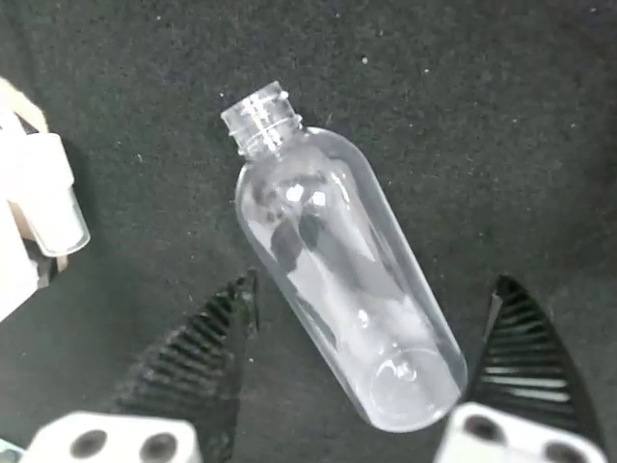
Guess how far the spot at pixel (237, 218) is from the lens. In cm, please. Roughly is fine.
About 15 cm
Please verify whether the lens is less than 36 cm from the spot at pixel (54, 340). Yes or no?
Yes
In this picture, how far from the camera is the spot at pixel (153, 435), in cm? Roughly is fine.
About 8 cm
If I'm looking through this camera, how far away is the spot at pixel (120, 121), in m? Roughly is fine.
About 0.14 m
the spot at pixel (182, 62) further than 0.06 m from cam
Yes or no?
Yes
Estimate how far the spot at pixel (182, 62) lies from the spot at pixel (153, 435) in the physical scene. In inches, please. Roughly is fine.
About 4 in
